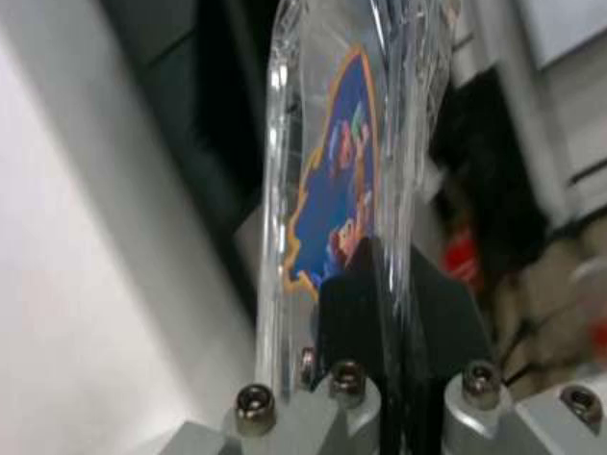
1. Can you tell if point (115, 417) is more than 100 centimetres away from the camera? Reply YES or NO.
NO
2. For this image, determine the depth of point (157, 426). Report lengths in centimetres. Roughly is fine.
approximately 85 centimetres
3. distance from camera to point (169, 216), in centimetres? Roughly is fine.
approximately 84 centimetres
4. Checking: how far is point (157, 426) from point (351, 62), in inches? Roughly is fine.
approximately 32 inches
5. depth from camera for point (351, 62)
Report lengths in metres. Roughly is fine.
approximately 0.15 metres
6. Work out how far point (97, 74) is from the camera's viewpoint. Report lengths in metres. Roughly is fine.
approximately 0.80 metres
